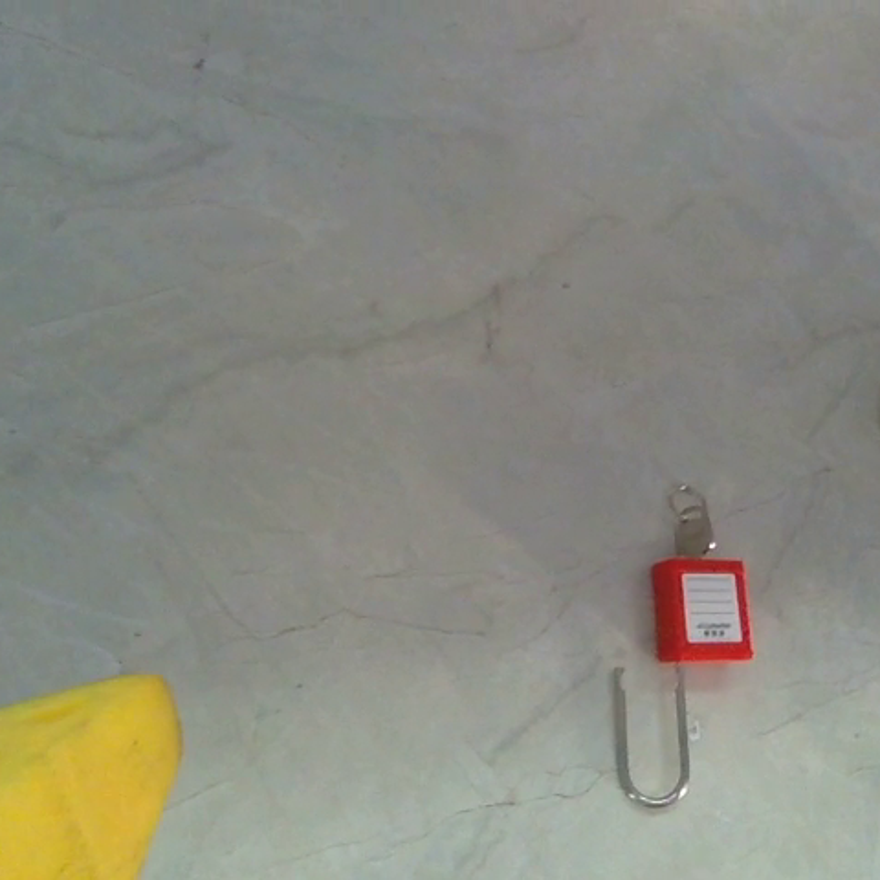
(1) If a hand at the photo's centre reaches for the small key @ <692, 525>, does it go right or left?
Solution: Right.
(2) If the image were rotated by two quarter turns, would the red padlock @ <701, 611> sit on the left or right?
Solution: Left.
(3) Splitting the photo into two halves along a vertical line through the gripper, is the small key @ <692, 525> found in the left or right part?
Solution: Right.
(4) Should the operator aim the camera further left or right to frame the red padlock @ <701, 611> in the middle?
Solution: Right.
